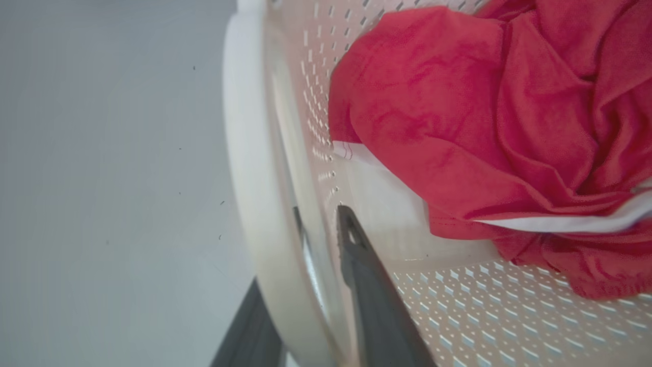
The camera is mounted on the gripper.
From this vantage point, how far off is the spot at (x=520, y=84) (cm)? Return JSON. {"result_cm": 14.8}
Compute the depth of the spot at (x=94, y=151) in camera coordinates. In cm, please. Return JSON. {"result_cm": 22.3}
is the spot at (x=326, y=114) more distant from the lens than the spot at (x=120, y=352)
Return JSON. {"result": false}
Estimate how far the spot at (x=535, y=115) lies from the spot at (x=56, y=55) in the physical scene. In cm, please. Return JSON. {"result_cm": 39.5}
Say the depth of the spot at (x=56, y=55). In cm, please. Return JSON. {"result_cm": 22.1}
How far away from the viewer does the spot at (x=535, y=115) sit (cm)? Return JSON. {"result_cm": 14.8}
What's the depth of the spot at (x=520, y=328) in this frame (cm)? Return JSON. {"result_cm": 13.2}
